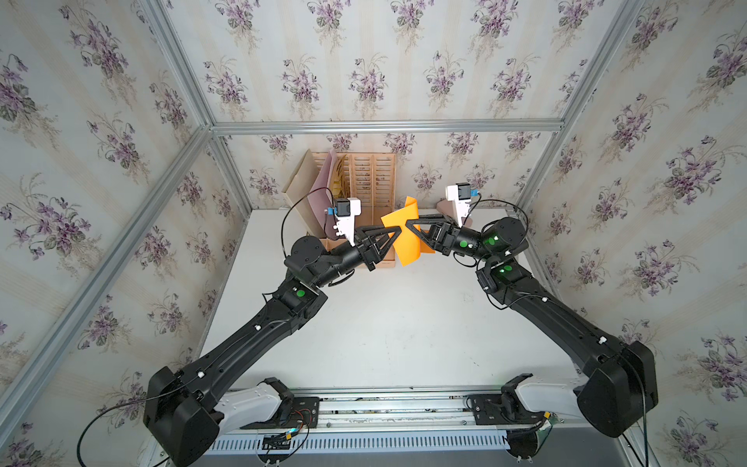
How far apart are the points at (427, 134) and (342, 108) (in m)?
0.316
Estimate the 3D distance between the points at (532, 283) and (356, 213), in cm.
36.6
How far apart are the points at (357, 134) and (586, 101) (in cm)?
74.1
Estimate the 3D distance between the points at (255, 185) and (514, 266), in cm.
102.1
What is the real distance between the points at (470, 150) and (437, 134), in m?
0.150
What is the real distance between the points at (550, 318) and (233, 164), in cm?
110.6
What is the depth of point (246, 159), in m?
1.095
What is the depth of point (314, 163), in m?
1.055
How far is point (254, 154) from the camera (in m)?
1.074
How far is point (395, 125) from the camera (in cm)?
99.4
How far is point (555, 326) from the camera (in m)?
0.478
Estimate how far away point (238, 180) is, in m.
1.128
